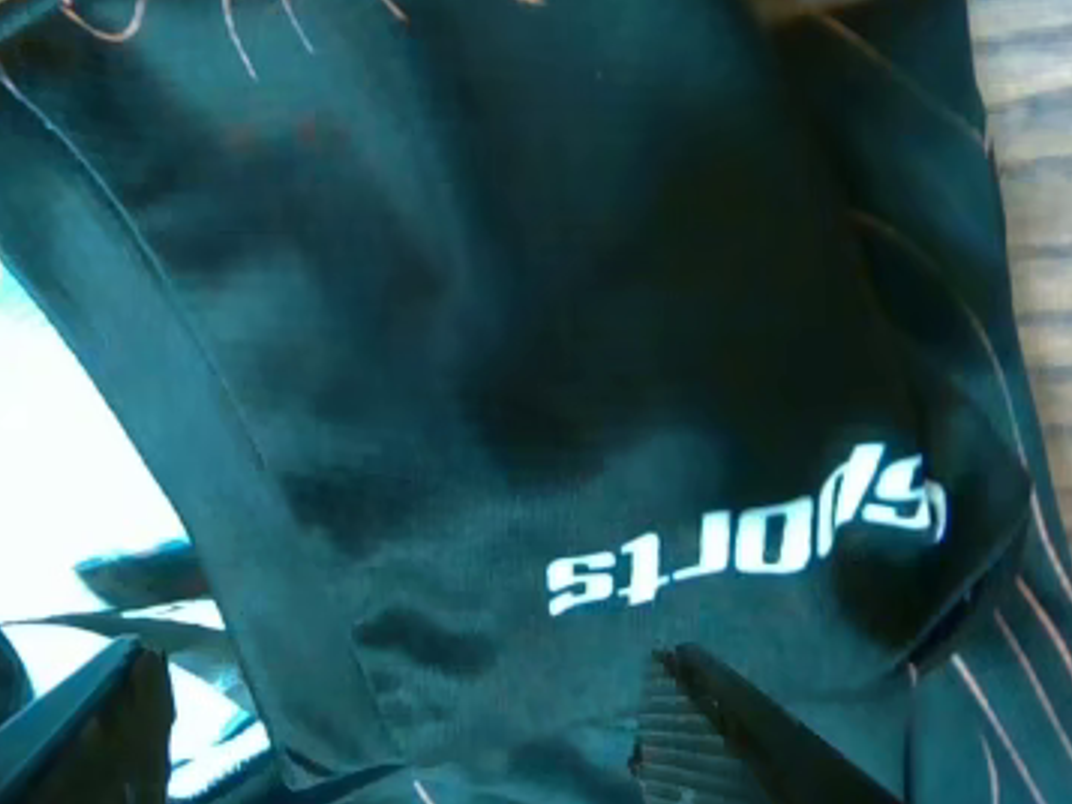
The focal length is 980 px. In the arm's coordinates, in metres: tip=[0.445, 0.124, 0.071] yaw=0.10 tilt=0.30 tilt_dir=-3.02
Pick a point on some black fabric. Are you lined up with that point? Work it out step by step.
Black fabric: at (502, 250)
Where the gripper would land: (470, 530)
Gap right in the image ≈ 0.000 m
Gap up in the image ≈ 0.031 m
Image right, in the arm's axes = (cos(yaw), sin(yaw)) = (cos(0.10), sin(0.10)) = (0.995, 0.100)
Image up, in the arm's axes = (-sin(yaw), cos(yaw)) = (-0.100, 0.995)
Move = gap right * image right + gap up * image up = 0.000 * (0.995, 0.100) + 0.031 * (-0.100, 0.995) = (-0.003, 0.031) m
Target = tip + move = (0.445, 0.124) + (-0.003, 0.031) = (0.442, 0.155) m
Length of the move = sqrt((-0.003)^2 + 0.031^2) = 0.031 m
Lined up (within 0.02 m)? 0.031 >= 0.02, so no
